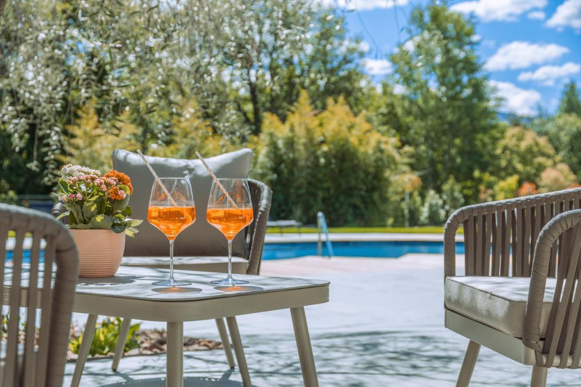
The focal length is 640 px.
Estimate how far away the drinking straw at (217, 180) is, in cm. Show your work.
Edges: (195, 151), (235, 207)
True size ≈ 15.8 cm
Apparent size = √((235 − 195)² + (207 − 151)²) = 69 px
Depth = focal length × true size / apparent size = 640 × 15.8 / 69 = 146.6 cm
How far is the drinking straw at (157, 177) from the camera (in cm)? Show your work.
Edges: (137, 149), (175, 206)
True size ≈ 15.5 cm
Apparent size = √((175 − 137)² + (206 − 149)²) = 69 px
Depth = focal length × true size / apparent size = 640 × 15.5 / 69 = 143.8 cm
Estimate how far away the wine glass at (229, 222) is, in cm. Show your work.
Edges: (229, 178), (229, 285)
True size ≈ 24.5 cm
Apparent size = 285 − 178 = 107 px
Depth = focal length × true size / apparent size = 640 × 24.5 / 107 = 146.5 cm
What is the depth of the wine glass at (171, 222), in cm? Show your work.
Edges: (171, 177), (171, 286)
True size ≈ 24.8 cm
Apparent size = 286 − 177 = 109 px
Depth = focal length × true size / apparent size = 640 × 24.8 / 109 = 145.6 cm
